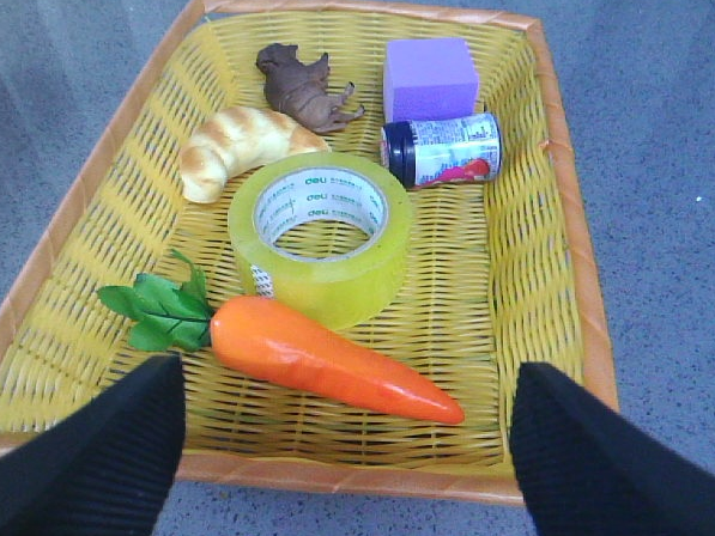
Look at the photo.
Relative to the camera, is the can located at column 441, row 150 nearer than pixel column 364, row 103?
Yes
